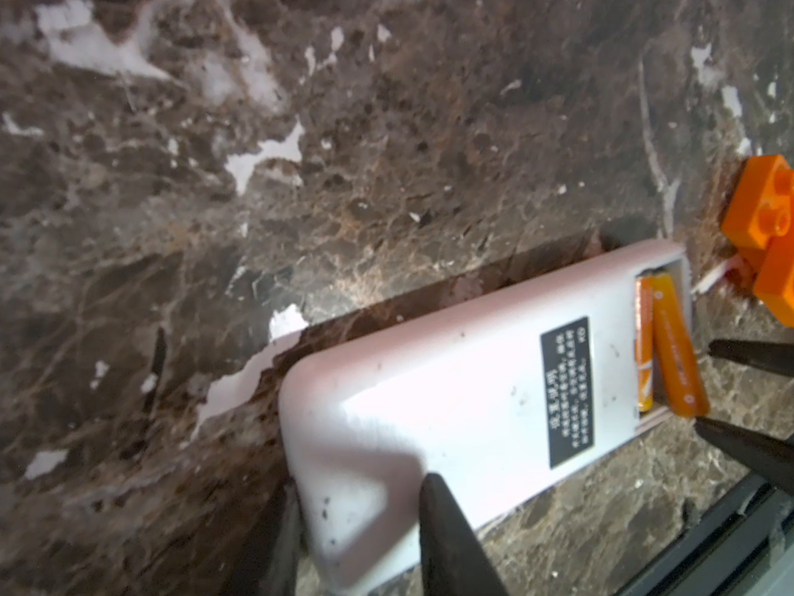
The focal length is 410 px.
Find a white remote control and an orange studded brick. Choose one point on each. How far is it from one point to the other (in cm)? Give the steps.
White remote control: pixel (449, 391), depth ≈ 9.5 cm
Orange studded brick: pixel (792, 250), depth ≈ 15.3 cm
Offset across the image ≈ 14.4 cm
Depth offset = 15.3 − 9.5 = 5.8 cm
Total distance = √(offset across the image² + depth offset²) = √(14.4² + 5.8²) = 15.5 cm
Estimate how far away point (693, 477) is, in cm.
17.4
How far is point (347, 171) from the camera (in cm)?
9.9
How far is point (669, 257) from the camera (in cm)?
12.4
